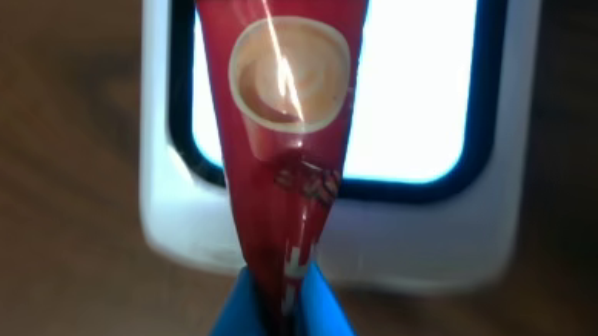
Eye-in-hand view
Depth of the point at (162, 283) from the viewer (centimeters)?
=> That's 17 cm.
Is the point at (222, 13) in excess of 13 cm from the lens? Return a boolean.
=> False
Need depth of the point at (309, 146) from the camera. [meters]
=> It's 0.08 m away.
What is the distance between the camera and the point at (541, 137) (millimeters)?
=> Depth: 172 mm.
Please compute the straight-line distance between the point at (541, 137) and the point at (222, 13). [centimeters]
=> I get 14 cm.
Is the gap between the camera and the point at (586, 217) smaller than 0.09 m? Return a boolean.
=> False
